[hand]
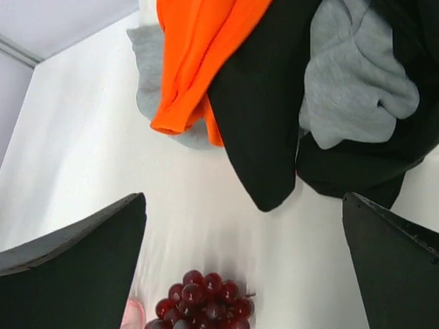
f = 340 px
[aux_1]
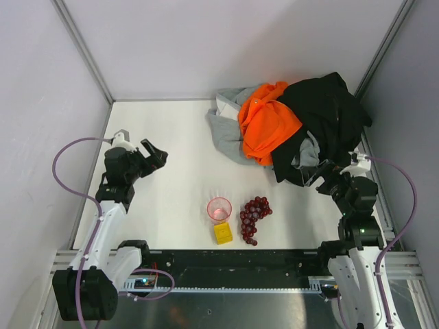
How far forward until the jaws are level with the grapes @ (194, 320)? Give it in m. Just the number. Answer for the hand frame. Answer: 0.005
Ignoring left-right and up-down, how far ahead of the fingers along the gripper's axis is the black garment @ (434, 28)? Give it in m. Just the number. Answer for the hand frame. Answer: 0.084
